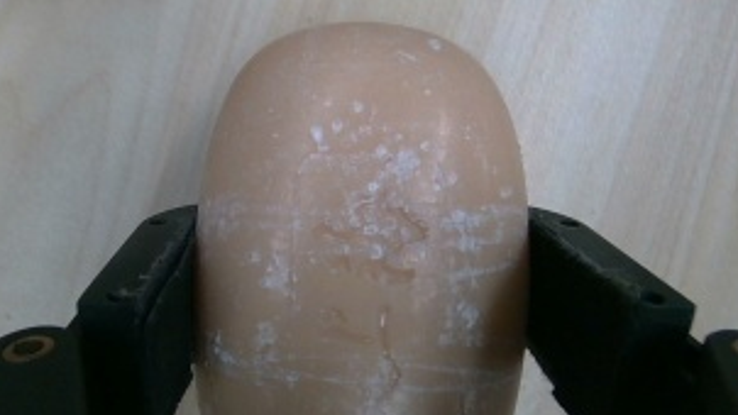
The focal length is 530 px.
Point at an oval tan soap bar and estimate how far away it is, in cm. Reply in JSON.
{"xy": [362, 308], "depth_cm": 7.3}
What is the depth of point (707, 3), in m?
0.133
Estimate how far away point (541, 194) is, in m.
0.134
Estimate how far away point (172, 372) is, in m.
0.077
